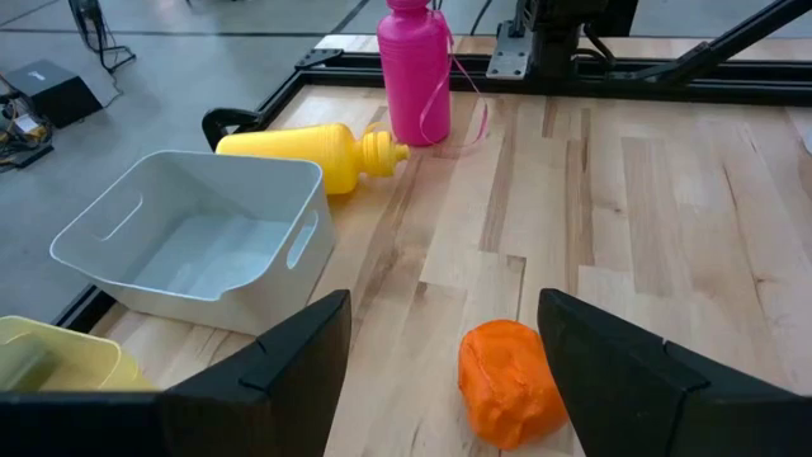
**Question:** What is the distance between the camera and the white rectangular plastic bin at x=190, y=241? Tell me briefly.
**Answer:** Maybe 41.5 centimeters.

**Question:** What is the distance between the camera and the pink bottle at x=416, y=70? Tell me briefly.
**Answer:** Maybe 41.9 centimeters.

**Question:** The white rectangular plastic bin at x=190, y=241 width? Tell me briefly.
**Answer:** 20.8 centimeters or so.

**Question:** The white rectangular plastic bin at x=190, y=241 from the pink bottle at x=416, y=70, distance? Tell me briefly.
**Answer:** Around 28.9 centimeters, point to point.

